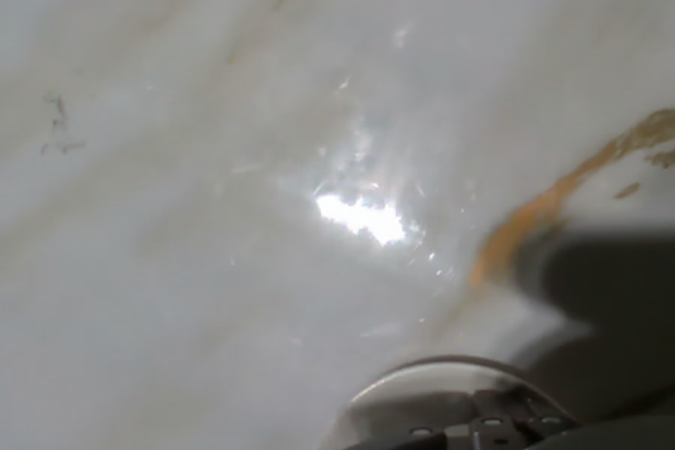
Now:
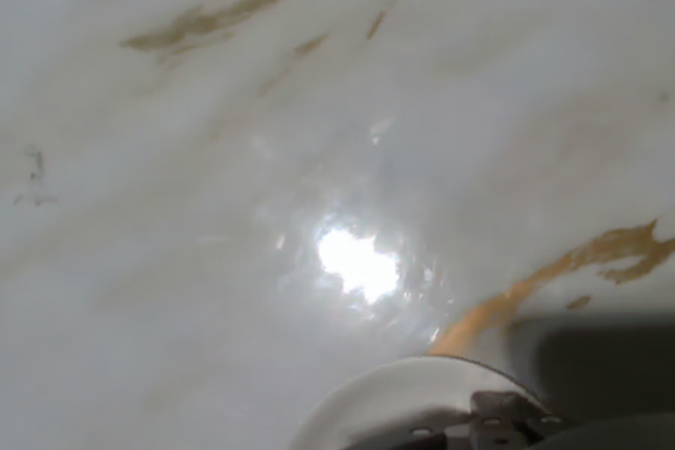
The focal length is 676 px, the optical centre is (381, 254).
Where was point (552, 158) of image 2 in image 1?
[587, 43]
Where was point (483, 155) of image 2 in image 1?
[514, 48]
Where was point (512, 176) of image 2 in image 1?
[546, 67]
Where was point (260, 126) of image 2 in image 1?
[278, 44]
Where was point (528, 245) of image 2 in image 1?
[569, 138]
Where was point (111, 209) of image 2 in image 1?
[138, 147]
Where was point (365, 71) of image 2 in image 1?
out of view
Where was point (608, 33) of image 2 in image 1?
out of view
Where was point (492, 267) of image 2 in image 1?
[534, 165]
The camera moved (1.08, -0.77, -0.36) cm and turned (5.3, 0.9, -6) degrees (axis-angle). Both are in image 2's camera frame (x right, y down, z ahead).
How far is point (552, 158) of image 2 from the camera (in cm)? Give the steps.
In image 1: (587, 43)
Lens distortion: small
Without the rotation = (587, 43) rotated by (-5.3, -0.9, 6) degrees = (588, 132)
Parallax in x = 588 - 552 = 36 px
Pixels from centre = 588 - 381 = 207 px
Depth = (focal length × move right - pixels from centre × move ahead) / parallax = (676 × 1.08 - 207 × (-0.36)) / 36 = (730.08 - (-74.52)) / 36 = 804.6 / 36 = 22.4 cm
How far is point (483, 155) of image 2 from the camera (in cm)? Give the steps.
In image 1: (514, 48)
Lens distortion: small
Without the rotation = (514, 48) rotated by (-5.3, -0.9, 6) degrees = (517, 129)
Parallax in x = 517 - 483 = 34 px
Pixels from centre = 517 - 381 = 136 px
Depth = (focal length × move right - pixels from centre × move ahead) / parallax = (676 × 1.08 - 136 × (-0.36)) / 34 = (730.08 - (-48.96)) / 34 = 779.04 / 34 = 22.9 cm
